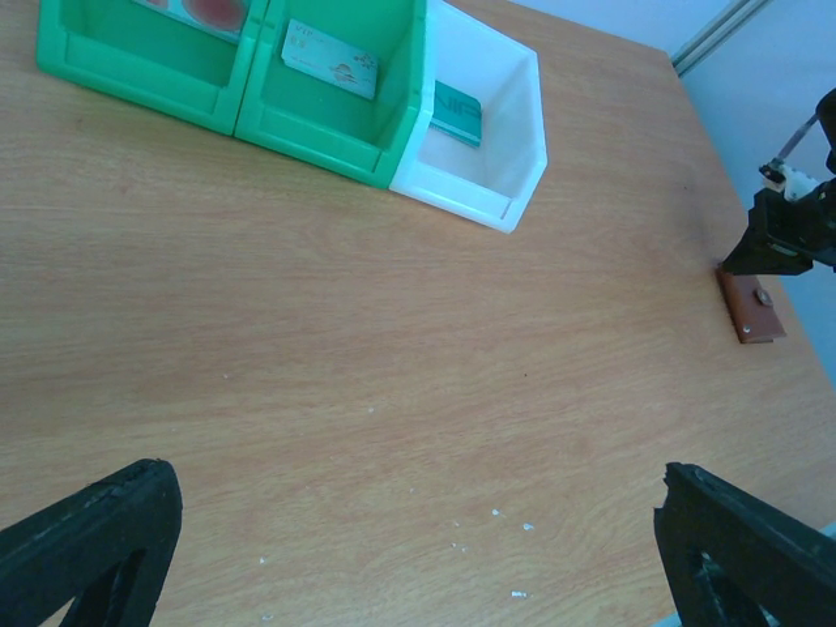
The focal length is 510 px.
What lateral direction should the gripper take to approach the white bin at column 516, row 124?
=> Right.
Would advancing the gripper 720 millimeters along its pointing direction leave the fingertips short of the point level with the white bin at column 516, row 124? Answer yes or no.
=> No.
Left or right: which way does the green bin at column 131, row 79 travel to reach the white bin at column 516, row 124 in this shot?
=> Right.
